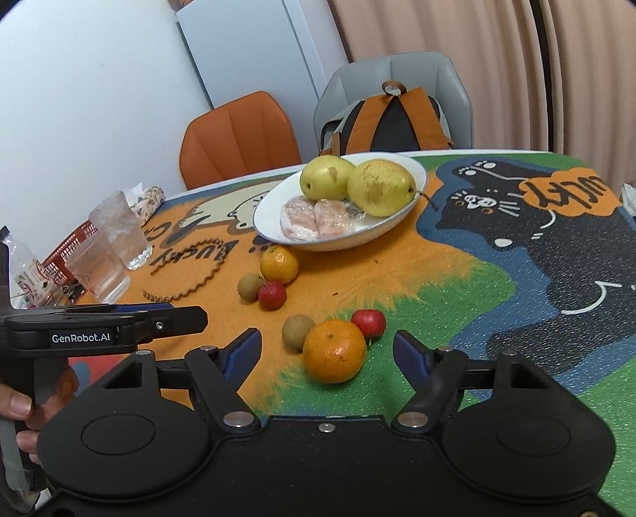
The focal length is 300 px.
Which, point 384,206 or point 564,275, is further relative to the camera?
point 384,206

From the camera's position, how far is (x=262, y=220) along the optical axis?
0.343m

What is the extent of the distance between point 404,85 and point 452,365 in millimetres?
860

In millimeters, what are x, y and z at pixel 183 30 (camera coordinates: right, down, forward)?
(-631, -1018, 886)

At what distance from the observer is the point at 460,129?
2.081 feet

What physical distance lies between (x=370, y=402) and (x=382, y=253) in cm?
15.3

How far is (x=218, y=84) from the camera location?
1.056 meters

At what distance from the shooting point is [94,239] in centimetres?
37.9

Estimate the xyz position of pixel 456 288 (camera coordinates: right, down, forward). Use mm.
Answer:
(107, 21, 228)

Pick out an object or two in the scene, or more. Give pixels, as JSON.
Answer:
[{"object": "brown fruit", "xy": [297, 332]}, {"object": "red basket", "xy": [66, 251]}, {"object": "white plate", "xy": [270, 233]}]

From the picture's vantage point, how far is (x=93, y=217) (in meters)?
0.377

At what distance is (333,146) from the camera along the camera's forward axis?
2.421ft

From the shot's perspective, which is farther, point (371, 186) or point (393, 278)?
point (371, 186)

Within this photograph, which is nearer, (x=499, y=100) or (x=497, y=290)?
(x=497, y=290)

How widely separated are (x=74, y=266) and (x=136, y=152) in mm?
740

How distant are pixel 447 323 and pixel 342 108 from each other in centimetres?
79.1

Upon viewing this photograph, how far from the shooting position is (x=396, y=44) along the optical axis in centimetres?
113.8

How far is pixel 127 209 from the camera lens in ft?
1.341
